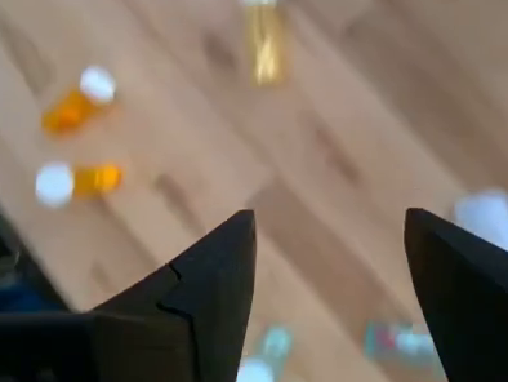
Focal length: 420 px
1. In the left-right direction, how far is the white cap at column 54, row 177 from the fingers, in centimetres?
From here, 17.9 cm left.
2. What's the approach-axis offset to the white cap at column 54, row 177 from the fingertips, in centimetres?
16.7 cm more.
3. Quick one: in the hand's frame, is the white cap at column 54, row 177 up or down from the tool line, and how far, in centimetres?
It's 6.1 cm down in the gripper's frame.
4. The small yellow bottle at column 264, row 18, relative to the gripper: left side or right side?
Left for the small yellow bottle at column 264, row 18.
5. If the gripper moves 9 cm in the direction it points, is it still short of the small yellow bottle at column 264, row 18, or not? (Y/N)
Y
